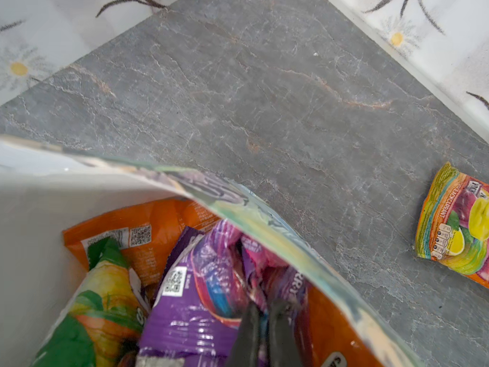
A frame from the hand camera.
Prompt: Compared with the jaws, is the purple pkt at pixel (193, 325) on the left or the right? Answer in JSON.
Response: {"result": "left"}

